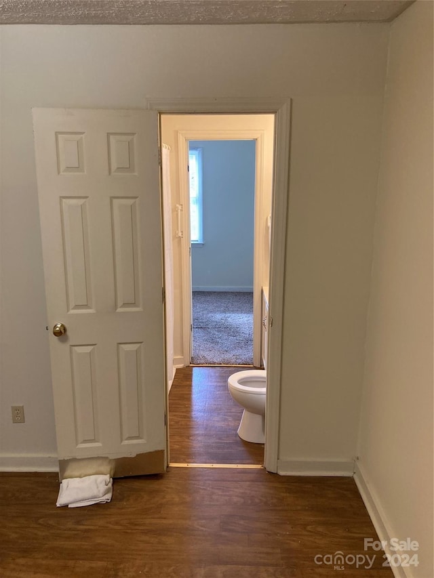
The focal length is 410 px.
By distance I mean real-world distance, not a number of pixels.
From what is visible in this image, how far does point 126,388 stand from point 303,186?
1452 mm

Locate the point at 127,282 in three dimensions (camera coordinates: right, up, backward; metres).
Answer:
(-0.47, 0.03, -2.17)

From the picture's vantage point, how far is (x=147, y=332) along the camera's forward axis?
223 centimetres

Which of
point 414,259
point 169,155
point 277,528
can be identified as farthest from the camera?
point 169,155

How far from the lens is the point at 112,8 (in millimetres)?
1793

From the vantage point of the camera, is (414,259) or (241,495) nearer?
(414,259)

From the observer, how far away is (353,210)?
2.13 meters

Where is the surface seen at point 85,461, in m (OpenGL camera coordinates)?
(-0.75, -0.99, -2.34)

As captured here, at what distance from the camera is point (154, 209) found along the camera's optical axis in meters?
2.08

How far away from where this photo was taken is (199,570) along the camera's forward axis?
1802 mm

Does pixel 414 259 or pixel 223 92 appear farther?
pixel 223 92

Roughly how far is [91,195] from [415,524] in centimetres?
205

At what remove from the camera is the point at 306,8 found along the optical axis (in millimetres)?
1793

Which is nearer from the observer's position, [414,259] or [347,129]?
[414,259]

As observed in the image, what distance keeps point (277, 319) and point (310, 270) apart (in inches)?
12.6

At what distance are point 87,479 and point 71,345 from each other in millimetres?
766

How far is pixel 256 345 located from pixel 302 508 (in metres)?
1.86

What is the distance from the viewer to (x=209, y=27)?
1.97 m

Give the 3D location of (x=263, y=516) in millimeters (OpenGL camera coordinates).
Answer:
(238, -1166, -2105)

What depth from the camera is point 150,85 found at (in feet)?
6.66

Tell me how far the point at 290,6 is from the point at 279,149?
0.60 m

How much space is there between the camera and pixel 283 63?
78.9 inches

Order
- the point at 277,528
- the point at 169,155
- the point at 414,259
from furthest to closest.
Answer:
the point at 169,155, the point at 277,528, the point at 414,259
